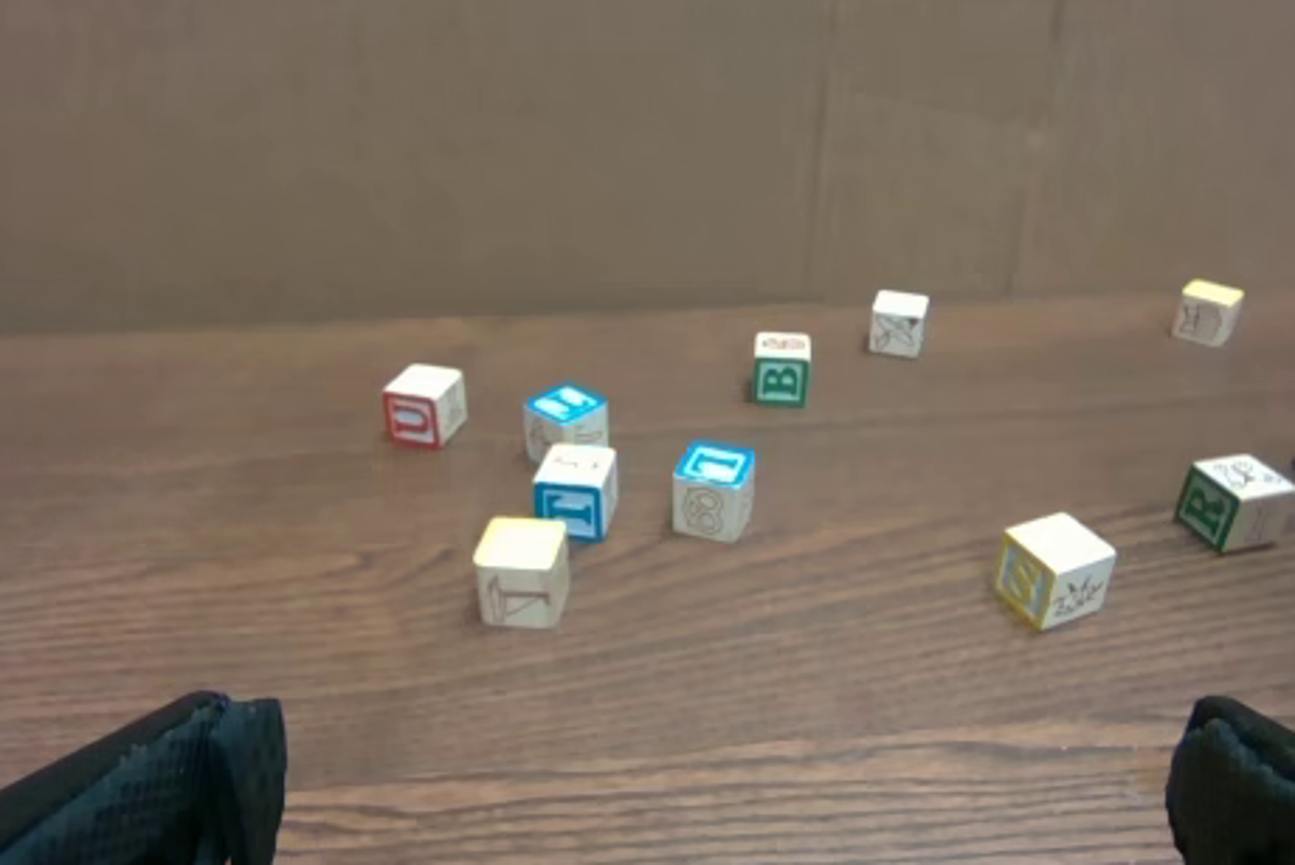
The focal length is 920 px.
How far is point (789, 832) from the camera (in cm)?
27.5
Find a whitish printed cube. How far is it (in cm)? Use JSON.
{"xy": [1054, 576], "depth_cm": 33.9}
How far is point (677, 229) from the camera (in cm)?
61.9
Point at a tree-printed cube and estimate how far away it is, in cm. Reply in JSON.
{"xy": [1234, 505], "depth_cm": 38.5}
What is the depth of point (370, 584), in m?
0.374
